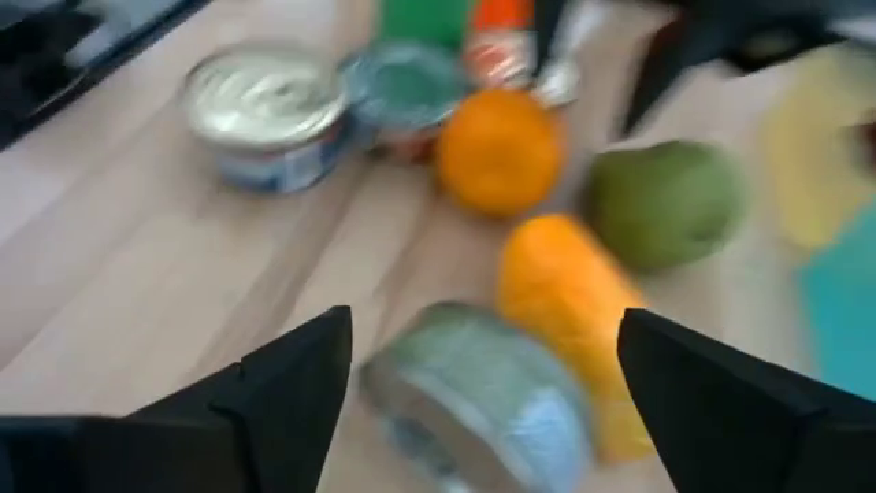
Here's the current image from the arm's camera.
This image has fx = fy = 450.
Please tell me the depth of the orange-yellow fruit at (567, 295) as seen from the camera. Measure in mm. roughly 201mm
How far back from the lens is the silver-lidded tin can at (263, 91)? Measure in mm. roughly 245mm
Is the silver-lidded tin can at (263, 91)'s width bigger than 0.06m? yes
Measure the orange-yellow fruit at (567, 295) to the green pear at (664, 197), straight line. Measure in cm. roughly 8.1cm
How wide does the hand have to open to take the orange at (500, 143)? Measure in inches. roughly 2.7in
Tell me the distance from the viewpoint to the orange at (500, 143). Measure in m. roughly 0.231m
